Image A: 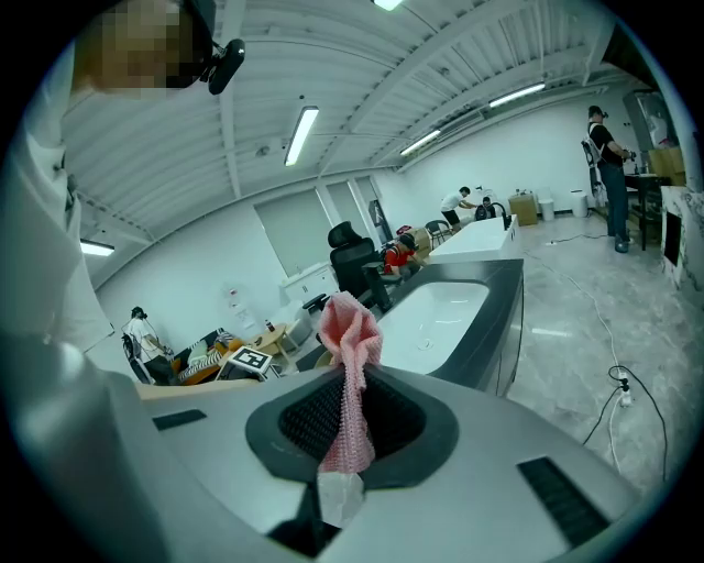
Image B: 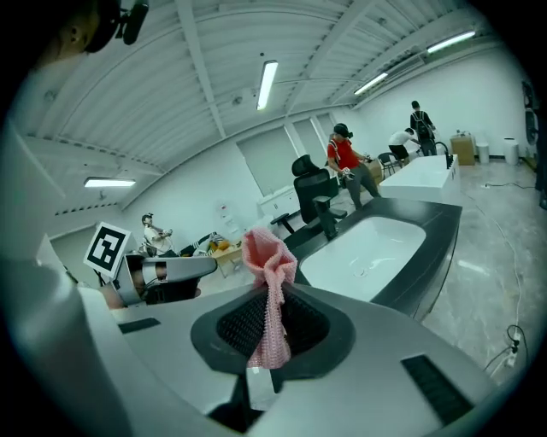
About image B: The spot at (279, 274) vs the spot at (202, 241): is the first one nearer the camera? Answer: yes
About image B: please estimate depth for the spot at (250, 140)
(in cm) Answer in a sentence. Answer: It's about 318 centimeters away.
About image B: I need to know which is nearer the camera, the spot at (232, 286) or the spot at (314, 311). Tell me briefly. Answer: the spot at (314, 311)
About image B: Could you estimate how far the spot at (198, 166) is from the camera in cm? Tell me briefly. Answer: Somewhere near 295 centimeters.
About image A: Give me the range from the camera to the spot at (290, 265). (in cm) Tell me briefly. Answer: Roughly 335 centimeters from the viewpoint.
